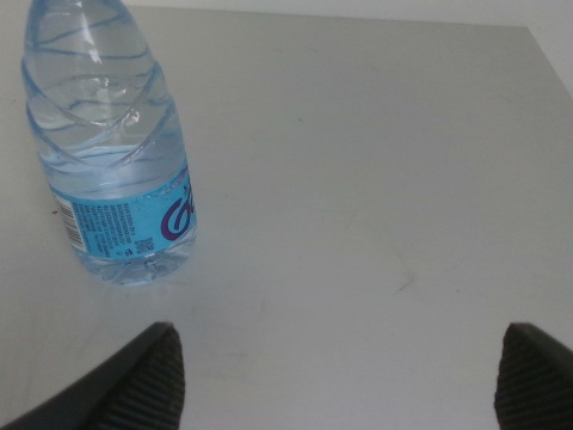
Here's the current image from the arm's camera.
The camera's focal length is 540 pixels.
The gripper, to aim squarely at the bottle, must move in the image up.
The side-to-side move that centers the gripper on the bottle is 9.3 cm left.
The forward offset of the bottle from the gripper's fingertips along the gripper's axis is 12.1 cm.
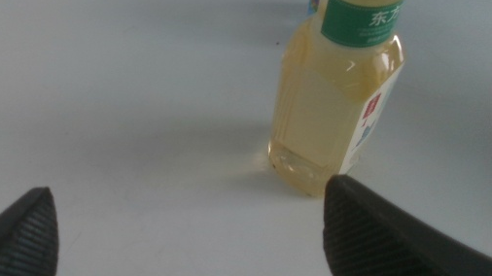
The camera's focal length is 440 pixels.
The side-to-side move that centers the gripper on the bottle at (343,57) is 8.4 cm right.
The forward offset of the bottle at (343,57) from the gripper's fingertips along the gripper's axis is 13.1 cm.
